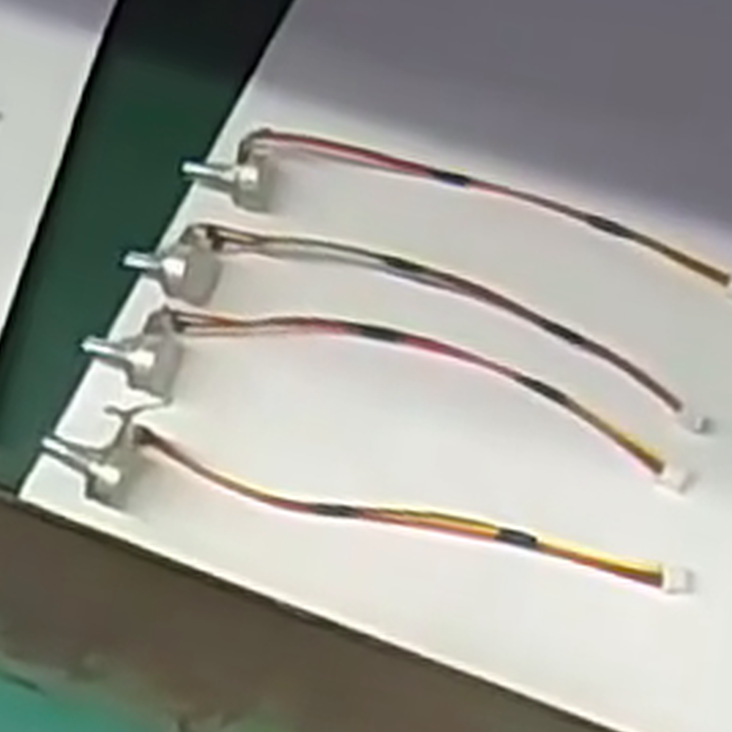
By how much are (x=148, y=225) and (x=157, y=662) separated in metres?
0.135

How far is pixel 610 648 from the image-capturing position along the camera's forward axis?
42.1 centimetres

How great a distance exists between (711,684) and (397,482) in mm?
99

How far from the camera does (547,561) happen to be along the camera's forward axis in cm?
43.2

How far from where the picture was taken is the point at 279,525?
0.450m

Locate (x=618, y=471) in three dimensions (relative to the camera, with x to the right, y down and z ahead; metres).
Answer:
(0.068, 0.028, 0.443)

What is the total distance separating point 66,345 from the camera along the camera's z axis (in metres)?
0.487

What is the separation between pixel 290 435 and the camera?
0.462 meters

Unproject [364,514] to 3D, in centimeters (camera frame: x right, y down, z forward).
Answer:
(0.0, 4.0, 44.8)

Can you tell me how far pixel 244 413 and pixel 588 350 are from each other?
9.8 centimetres

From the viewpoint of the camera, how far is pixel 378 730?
1.354 feet

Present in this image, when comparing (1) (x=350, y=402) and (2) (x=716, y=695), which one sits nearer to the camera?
(2) (x=716, y=695)

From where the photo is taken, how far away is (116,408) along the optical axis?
18.76 inches

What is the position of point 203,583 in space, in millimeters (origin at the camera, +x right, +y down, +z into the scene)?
(-42, 56, 446)

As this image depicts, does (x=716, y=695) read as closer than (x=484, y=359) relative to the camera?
Yes

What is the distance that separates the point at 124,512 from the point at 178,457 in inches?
0.81

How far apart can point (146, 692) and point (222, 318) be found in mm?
109

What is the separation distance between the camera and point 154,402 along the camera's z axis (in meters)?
0.473

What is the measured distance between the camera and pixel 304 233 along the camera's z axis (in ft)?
1.599

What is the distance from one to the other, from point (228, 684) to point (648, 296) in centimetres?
15.6

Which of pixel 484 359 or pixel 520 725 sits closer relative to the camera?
pixel 520 725
